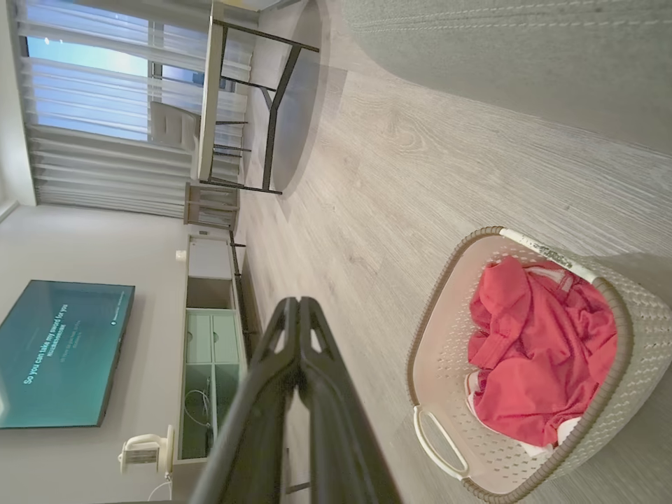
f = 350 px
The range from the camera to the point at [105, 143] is 3.6 m.
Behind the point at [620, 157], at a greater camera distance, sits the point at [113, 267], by 2.7 m.
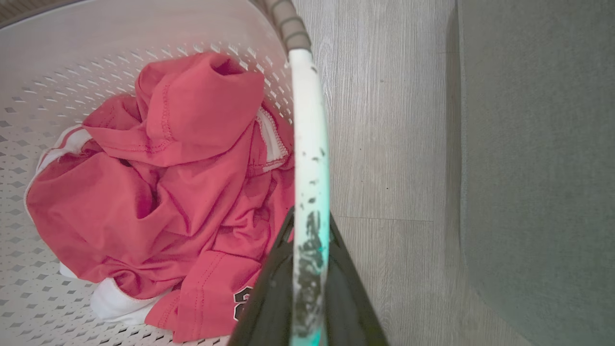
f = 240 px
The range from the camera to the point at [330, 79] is 0.5 m.
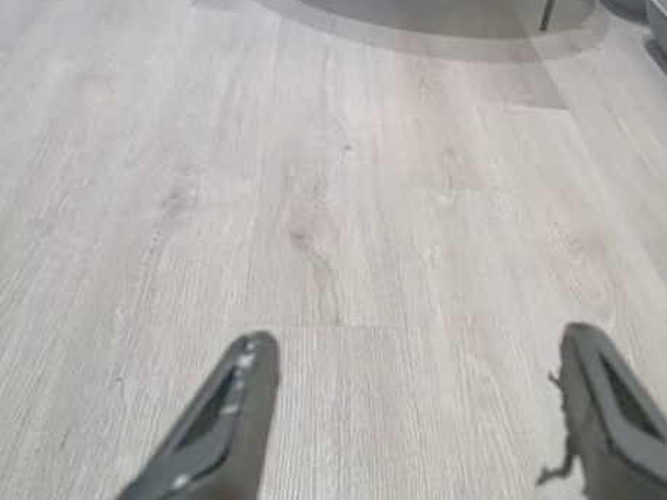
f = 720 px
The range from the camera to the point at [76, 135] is 1.1 m.
